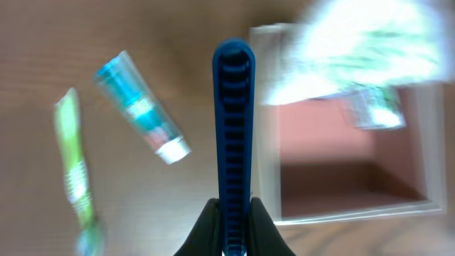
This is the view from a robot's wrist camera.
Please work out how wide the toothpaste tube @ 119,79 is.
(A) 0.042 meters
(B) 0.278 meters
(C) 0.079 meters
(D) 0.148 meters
(A) 0.042 meters
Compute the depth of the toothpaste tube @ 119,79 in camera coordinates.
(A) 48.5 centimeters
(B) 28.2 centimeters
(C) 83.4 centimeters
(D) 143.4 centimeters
(B) 28.2 centimeters
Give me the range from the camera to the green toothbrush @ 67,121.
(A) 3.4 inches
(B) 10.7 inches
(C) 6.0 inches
(B) 10.7 inches
